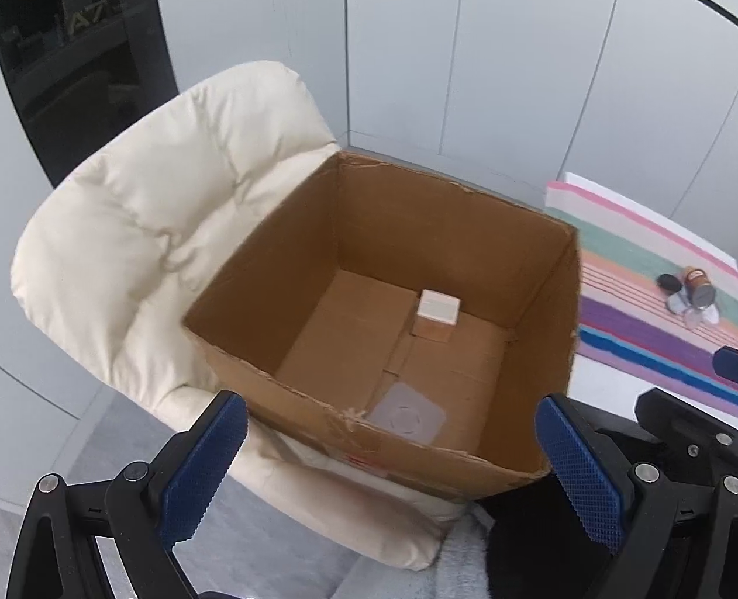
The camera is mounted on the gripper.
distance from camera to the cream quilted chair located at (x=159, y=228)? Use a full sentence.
The z-distance from the camera to the cream quilted chair located at (x=159, y=228) is 383 mm.

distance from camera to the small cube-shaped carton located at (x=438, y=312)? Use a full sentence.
The z-distance from the camera to the small cube-shaped carton located at (x=438, y=312) is 457 mm.

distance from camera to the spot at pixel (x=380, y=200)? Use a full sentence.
The z-distance from the camera to the spot at pixel (x=380, y=200) is 427 mm.

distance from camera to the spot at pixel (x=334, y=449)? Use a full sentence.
The z-distance from the camera to the spot at pixel (x=334, y=449) is 342 mm.

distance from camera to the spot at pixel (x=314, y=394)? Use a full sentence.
The z-distance from the camera to the spot at pixel (x=314, y=394) is 444 mm.

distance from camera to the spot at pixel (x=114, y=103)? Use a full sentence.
The z-distance from the camera to the spot at pixel (x=114, y=103) is 537 mm.

